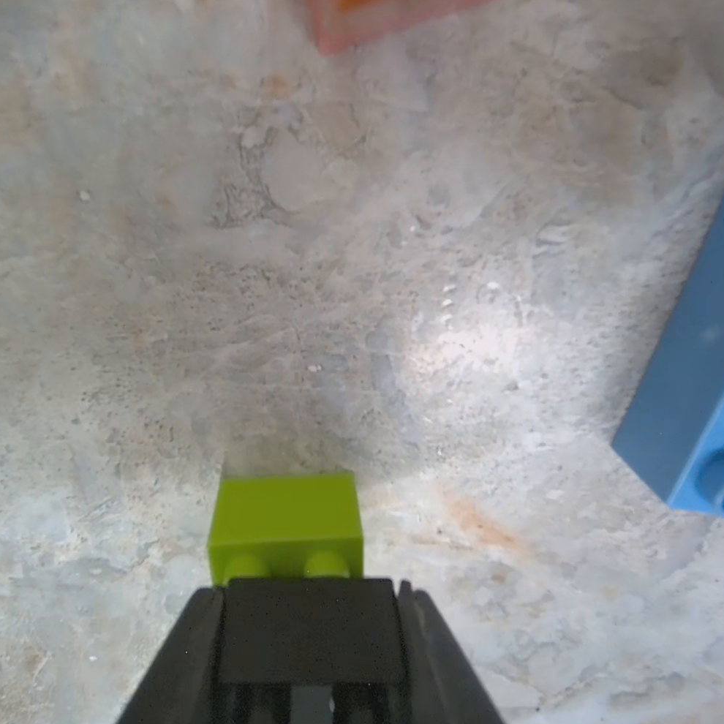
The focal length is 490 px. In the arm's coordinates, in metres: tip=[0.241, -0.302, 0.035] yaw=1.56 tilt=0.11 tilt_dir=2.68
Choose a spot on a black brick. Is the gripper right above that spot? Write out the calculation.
Black brick: pixel (307, 631)
Going straight down, the gripper lands at: (312, 527)
Offset right in the image ≈ -0.002 m
Offset up in the image ≈ 0.012 m (measured in the arm's xy plane; from this camera angle, the point appears below the landing spot)
Image right, in the arm's axes = (cos(yaw), sin(yaw)) = (cos(1.56), sin(1.56)) = (0.011, 1.000)
Image up, in the arm's axes = (-sin(yaw), cos(yaw)) = (-1.000, 0.011)
Move = offset right * image right + offset up * image up = -0.002 * (0.011, 1.000) + 0.012 * (-1.000, 0.011) = (-0.012, -0.002) m
Goal = tip + move = (0.241, -0.302) + (-0.012, -0.002) = (0.229, -0.304) m
Distance to move = sqrt((-0.012)^2 + (-0.002)^2) = 0.012 m
Lined up (within 0.02 m)? 0.012 < 0.02, so yes
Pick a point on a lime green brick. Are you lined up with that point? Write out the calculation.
Lime green brick: pixel (284, 528)
Going straight down, the gripper lands at: (312, 527)
Offset right in the image ≈ -0.006 m
Offset up in the image ≈ 0.013 m
Image right, in the arm's axes = (cos(yaw), sin(yaw)) = (cos(1.56), sin(1.56)) = (0.011, 1.000)
Image up, in the arm's axes = (-sin(yaw), cos(yaw)) = (-1.000, 0.011)
Move = offset right * image right + offset up * image up = -0.006 * (0.011, 1.000) + 0.013 * (-1.000, 0.011) = (-0.013, -0.006) m
Goal = tip + move = (0.241, -0.302) + (-0.013, -0.006) = (0.228, -0.308) m
Distance to move = sqrt((-0.013)^2 + (-0.006)^2) = 0.014 m
Lined up (within 0.02 m)? 0.014 < 0.02, so yes
